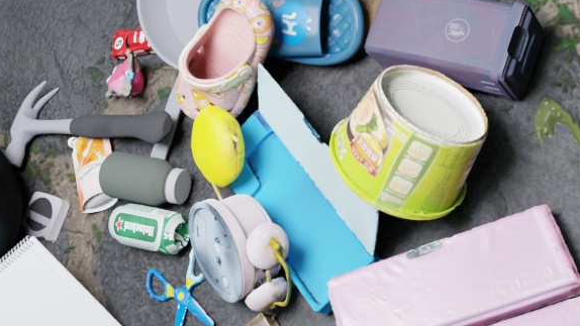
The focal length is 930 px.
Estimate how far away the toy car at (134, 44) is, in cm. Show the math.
Edge pixels: (111, 48), (152, 49)
Real size ≈ 5.7 cm
Size in the image = √((152 - 111)² + (49 - 48)²) = 41 px
Depth = focal length × real size / size in the image = 930 × 5.7 / 41 = 129.3 cm
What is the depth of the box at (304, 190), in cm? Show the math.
Edge pixels: (261, 67), (327, 312)
Real size ≈ 28.2 cm
Size in the image = √((327 - 261)² + (312 - 67)²) = 254 px
Depth = focal length × real size / size in the image = 930 × 28.2 / 254 = 103.3 cm
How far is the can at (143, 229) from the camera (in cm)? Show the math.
Edge pixels: (108, 221), (188, 236)
Real size ≈ 10.2 cm
Size in the image = √((188 - 108)² + (236 - 221)²) = 81 px
Depth = focal length × real size / size in the image = 930 × 10.2 / 81 = 117.1 cm
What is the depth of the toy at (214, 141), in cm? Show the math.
Edge pixels: (208, 104), (225, 187)
Real size ≈ 9.7 cm
Size in the image = √((225 - 208)² + (187 - 104)²) = 85 px
Depth = focal length × real size / size in the image = 930 × 9.7 / 85 = 106.1 cm
